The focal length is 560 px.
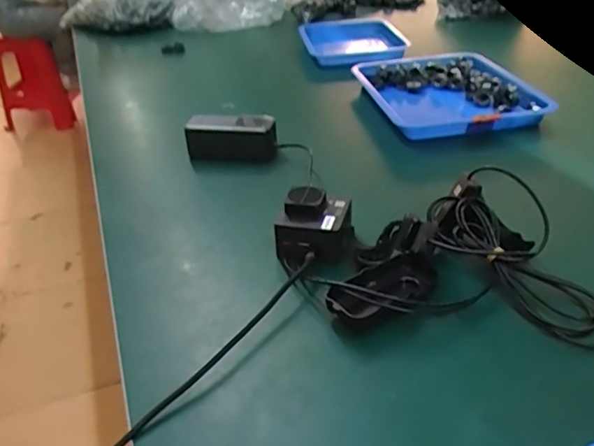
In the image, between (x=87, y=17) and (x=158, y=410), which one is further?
(x=87, y=17)

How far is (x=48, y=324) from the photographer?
5.020 ft

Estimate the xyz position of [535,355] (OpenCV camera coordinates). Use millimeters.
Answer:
(205, 114, 476)

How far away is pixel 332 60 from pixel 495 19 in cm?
55.2

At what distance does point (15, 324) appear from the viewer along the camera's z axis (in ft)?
4.949

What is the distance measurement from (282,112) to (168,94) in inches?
9.14

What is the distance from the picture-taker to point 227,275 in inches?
23.11

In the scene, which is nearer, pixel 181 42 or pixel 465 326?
pixel 465 326

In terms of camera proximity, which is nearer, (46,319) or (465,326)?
(465,326)

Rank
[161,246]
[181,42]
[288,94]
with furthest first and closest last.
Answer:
[181,42], [288,94], [161,246]

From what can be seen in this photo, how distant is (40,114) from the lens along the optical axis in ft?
6.518

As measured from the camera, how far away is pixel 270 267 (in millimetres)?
592

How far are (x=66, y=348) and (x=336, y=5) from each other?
117.7cm

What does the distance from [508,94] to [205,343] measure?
664 millimetres

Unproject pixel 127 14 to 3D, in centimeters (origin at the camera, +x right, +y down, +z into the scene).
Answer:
(-41.2, -50.7, 134.8)

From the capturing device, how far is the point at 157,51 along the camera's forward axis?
1267 millimetres

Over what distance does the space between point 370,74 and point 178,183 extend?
453mm

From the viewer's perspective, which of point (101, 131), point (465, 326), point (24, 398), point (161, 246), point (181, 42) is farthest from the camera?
point (24, 398)

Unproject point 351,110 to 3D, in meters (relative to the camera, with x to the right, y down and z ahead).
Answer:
(0.098, -0.200, 0.992)

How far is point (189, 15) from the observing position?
1363 mm

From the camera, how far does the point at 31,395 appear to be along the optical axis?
4.805 ft

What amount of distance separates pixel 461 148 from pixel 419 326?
1.294 feet

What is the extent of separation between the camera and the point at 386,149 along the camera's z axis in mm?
846
